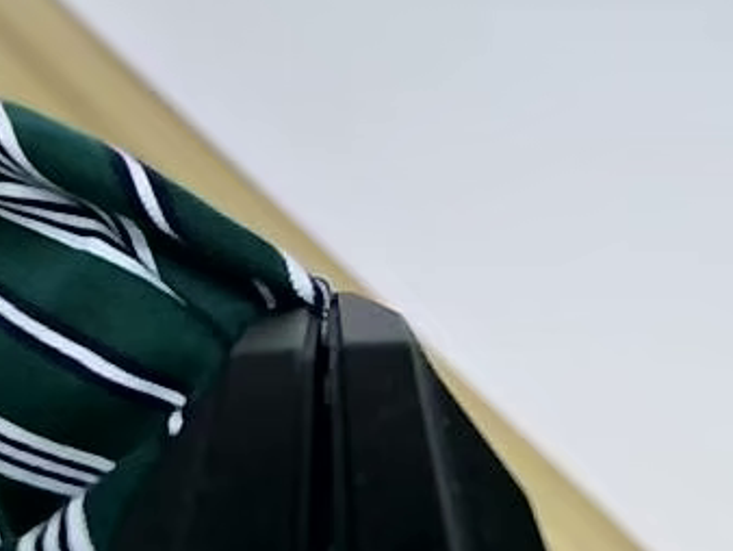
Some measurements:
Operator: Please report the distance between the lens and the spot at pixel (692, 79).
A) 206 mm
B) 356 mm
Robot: B
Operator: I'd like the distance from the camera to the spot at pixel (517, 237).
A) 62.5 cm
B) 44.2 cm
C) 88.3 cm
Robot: B
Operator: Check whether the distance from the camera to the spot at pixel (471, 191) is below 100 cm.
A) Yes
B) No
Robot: A
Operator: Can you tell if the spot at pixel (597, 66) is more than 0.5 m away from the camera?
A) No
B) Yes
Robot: A
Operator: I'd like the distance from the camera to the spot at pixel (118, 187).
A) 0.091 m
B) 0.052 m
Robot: A
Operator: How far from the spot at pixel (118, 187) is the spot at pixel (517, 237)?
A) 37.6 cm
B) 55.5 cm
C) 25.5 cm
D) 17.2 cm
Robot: A
